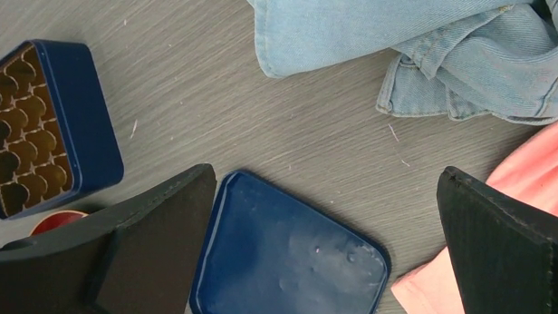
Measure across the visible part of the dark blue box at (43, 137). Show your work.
Real size ≈ 18.9 cm
Edges: (18, 47), (63, 203)
Size in pixels = sqrt((63 - 18)^2 + (203 - 47)^2) = 162 px
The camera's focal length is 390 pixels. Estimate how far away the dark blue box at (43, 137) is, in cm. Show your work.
Depth = focal length * real size / size in pixels = 390 * 18.9 / 162 = 45.5 cm
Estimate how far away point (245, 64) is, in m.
0.381
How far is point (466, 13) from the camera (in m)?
0.206
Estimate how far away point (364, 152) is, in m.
0.335
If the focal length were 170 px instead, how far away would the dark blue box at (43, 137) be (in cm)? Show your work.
Depth = focal length * real size / size in pixels = 170 * 18.9 / 162 = 19.8 cm
